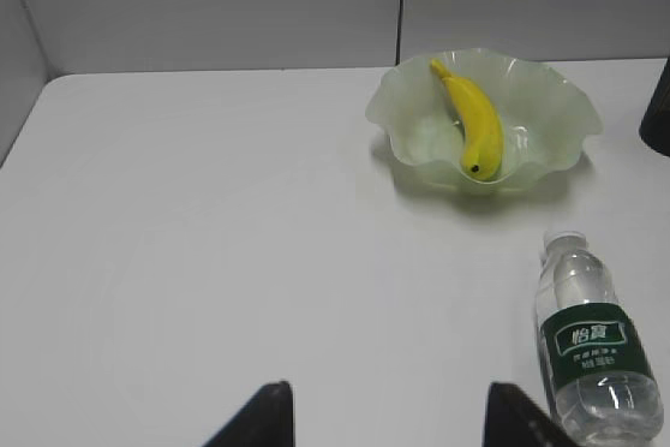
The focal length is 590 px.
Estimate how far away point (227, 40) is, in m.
0.661
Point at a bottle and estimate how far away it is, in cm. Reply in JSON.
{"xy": [603, 385], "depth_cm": 35.4}
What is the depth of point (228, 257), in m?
0.481
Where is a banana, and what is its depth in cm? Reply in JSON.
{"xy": [483, 153], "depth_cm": 49.8}
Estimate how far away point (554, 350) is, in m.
0.388
